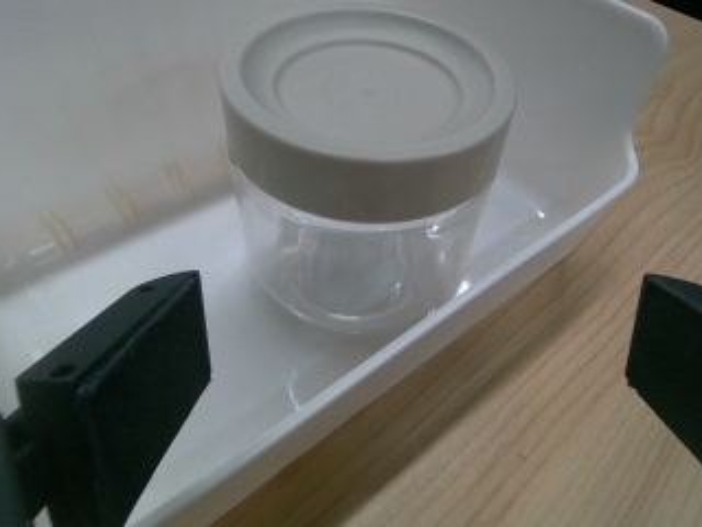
Prompt: Between point (x=389, y=225) and point (x=657, y=369), which is at greater depth?
Response: Point (x=389, y=225)

Prompt: How far is the grey screw lid at (x=369, y=165) from me, looking through this camera? Give it in m.
Response: 0.103 metres

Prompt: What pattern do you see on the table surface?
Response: Wood grain

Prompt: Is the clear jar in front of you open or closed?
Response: Closed

Prompt: At what distance from the camera does point (x=3, y=40) appear? Give it in m.
Response: 0.150 metres

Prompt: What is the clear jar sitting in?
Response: A white plastic tray

Prompt: Estimate, in the real 3D scene, the distance from point (x=117, y=323) to the grey screw lid at (x=369, y=165). Give it in m.
Response: 0.058 metres

